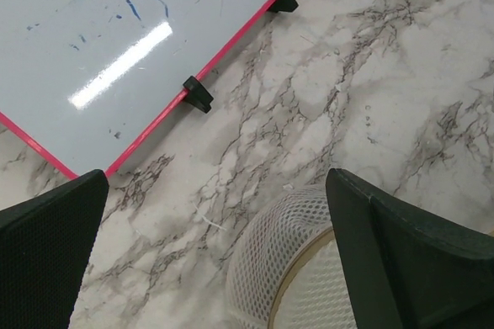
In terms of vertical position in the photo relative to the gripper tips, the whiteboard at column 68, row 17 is further up.
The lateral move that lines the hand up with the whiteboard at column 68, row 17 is 13.1 cm to the left.
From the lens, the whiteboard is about 30.7 cm away.
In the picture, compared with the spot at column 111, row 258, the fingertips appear higher.
